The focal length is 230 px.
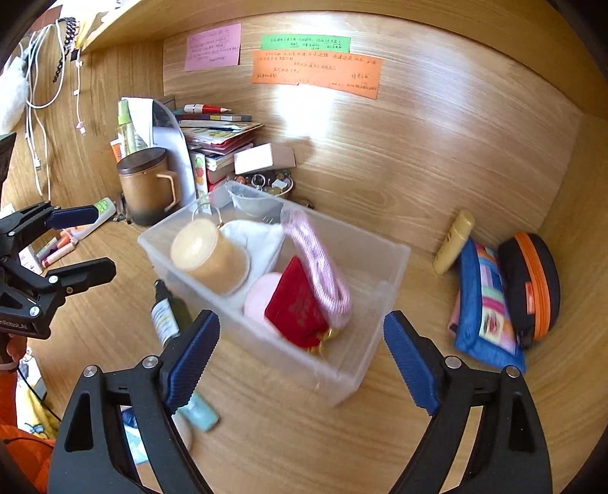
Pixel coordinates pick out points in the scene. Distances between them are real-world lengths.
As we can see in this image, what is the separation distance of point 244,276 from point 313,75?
29.9 centimetres

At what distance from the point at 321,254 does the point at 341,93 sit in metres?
0.246

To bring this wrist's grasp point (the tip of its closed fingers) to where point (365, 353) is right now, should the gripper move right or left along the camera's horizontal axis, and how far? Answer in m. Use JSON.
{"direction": "right", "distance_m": 0.044}

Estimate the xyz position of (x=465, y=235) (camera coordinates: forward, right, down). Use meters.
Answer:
(0.261, 0.224, -0.024)

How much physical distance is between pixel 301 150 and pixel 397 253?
0.763ft

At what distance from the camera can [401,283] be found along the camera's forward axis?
11.97 inches

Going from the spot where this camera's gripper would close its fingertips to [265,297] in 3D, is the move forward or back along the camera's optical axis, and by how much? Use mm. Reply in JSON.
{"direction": "forward", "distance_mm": 79}

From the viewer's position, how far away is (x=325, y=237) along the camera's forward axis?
0.940 ft

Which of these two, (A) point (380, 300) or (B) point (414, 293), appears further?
(B) point (414, 293)

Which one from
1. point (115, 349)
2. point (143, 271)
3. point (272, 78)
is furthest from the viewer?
point (272, 78)

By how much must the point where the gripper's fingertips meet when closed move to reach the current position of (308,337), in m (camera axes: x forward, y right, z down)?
(0.050, 0.005, 0.031)

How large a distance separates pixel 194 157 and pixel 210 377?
1.008 ft

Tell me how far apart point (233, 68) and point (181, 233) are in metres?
0.322

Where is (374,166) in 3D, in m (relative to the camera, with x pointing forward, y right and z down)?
(0.325, 0.111, -0.131)

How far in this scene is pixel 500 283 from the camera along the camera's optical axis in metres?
0.220

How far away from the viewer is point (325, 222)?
0.272 metres

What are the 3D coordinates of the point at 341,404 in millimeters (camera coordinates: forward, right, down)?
(184, 38, 140)

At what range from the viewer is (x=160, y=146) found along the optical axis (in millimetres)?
324

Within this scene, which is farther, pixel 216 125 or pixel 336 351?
pixel 216 125

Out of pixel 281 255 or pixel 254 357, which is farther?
pixel 281 255

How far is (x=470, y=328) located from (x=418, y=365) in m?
0.185

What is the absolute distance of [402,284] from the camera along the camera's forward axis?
0.993 feet

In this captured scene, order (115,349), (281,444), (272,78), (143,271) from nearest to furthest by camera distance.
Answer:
(281,444) < (115,349) < (143,271) < (272,78)

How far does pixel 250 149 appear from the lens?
1.056 feet

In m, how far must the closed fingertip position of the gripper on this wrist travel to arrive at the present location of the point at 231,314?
0.064

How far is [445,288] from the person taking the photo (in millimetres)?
300

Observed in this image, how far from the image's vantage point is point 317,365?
14.3 cm
